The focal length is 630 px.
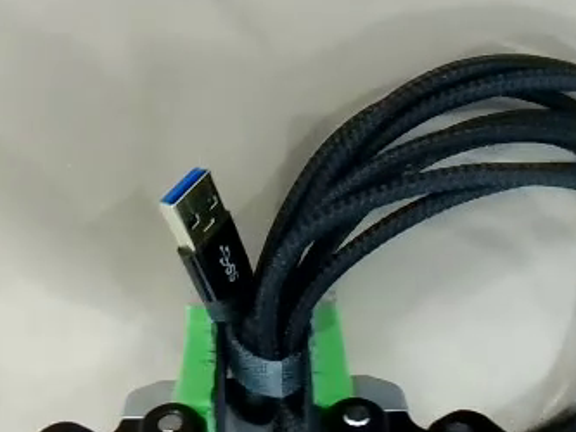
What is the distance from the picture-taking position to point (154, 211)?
5.62 inches

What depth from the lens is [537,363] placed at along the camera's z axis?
0.535ft

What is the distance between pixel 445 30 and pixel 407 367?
0.086m

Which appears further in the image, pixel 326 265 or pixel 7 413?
pixel 7 413

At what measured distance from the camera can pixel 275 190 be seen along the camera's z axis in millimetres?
142

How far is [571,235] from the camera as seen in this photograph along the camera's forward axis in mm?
149

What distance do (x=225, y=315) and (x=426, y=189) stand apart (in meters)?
0.052

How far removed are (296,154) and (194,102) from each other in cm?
2.5

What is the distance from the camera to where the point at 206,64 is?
0.131m

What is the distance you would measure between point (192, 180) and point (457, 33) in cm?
6.6

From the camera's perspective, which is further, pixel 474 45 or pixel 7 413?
pixel 7 413

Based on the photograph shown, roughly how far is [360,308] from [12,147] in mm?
92

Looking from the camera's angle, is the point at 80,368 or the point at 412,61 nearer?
the point at 412,61

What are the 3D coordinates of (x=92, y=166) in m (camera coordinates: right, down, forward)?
(-0.045, -0.011, 0.138)

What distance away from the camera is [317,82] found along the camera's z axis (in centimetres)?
13.4

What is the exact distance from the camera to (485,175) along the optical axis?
124mm

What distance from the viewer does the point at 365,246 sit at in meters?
0.135

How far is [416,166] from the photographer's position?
5.12 inches

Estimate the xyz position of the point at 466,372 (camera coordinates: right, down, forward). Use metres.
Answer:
(0.049, 0.042, 0.162)

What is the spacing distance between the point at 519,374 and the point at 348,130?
0.088 metres

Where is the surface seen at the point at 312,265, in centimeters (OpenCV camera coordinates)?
(0.5, 1.1, 13.8)
